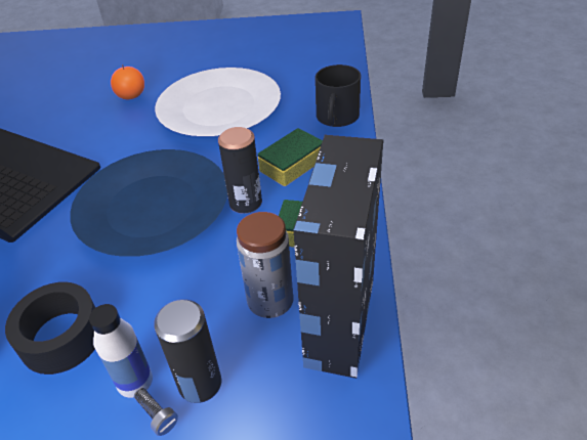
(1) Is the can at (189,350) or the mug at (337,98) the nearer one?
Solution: The can.
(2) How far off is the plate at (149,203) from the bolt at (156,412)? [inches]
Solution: 15.0 in.
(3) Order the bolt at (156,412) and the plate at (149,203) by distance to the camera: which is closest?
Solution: The bolt.
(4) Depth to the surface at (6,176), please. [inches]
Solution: 37.1 in.
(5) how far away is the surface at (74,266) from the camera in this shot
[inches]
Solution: 31.4 in.
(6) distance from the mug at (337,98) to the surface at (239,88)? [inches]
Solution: 9.9 in.
